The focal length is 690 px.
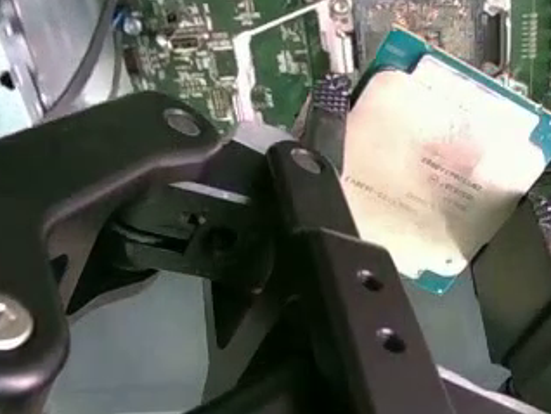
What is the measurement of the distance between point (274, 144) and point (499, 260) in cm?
5.9

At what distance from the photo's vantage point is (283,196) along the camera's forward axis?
10.1 cm

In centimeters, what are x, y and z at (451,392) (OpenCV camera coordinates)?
(2.2, 2.3, 8.3)

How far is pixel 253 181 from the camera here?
11.1cm

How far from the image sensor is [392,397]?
2.73 inches

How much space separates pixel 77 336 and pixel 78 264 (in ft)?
0.799

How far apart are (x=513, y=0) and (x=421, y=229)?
19.9 cm

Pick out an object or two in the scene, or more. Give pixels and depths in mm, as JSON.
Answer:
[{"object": "cpu", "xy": [449, 165], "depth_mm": 140}]

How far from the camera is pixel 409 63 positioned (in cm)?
13.2

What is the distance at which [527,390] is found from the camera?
0.370 feet

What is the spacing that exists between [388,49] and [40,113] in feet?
0.640

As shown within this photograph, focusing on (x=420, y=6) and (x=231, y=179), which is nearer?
(x=231, y=179)

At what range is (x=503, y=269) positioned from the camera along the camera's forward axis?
0.458 ft

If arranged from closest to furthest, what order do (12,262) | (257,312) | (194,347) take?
(12,262) < (257,312) < (194,347)

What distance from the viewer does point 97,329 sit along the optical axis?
0.327m

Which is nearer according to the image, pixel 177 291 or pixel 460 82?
pixel 460 82

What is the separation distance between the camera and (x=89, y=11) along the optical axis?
35.2 centimetres

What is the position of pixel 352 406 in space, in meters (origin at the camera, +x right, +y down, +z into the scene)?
(0.008, 0.020, 0.069)
